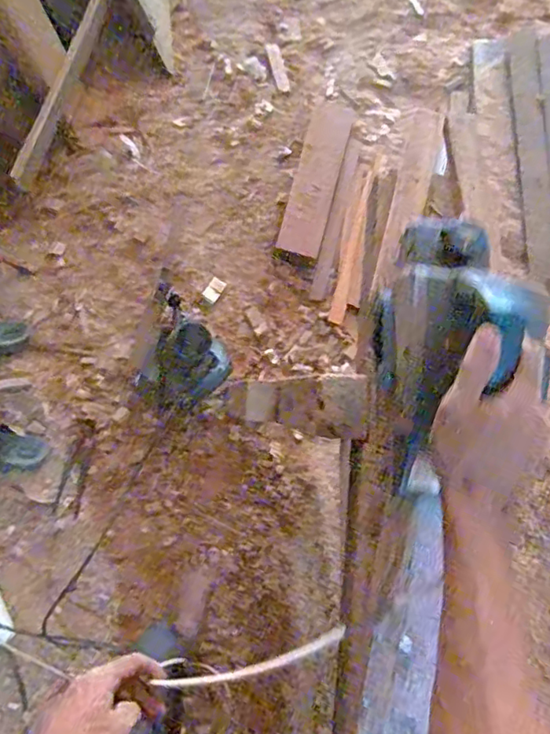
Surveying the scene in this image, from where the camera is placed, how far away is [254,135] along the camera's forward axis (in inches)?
62.83

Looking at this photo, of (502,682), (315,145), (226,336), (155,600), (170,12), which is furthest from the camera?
(170,12)

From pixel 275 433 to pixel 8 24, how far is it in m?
1.096

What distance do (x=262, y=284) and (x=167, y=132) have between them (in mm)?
524

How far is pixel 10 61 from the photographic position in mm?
1299

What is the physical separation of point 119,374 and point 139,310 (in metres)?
0.166

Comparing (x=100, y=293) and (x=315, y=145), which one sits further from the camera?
(x=315, y=145)

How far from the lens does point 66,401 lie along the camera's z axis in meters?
1.346

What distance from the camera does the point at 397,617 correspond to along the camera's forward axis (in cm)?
50.0

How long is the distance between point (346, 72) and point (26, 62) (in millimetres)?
917

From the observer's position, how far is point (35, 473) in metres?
1.292

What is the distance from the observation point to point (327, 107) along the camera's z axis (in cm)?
166.0

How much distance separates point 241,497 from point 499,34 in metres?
1.618

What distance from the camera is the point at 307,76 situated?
5.608 ft

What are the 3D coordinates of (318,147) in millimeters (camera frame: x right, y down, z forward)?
(122, -615, 1580)

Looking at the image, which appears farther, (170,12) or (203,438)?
(170,12)

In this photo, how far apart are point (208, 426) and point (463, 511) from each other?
97.7cm

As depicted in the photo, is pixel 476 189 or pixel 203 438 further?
pixel 476 189

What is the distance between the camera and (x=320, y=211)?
4.918ft

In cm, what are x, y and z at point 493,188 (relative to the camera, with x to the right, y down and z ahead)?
(59.4, -48.5, 153.1)

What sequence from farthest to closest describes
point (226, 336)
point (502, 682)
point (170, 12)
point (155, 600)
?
point (170, 12) → point (226, 336) → point (155, 600) → point (502, 682)

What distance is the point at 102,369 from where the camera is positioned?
1368mm

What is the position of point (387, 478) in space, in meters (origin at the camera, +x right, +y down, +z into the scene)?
(0.109, 0.108, 0.545)
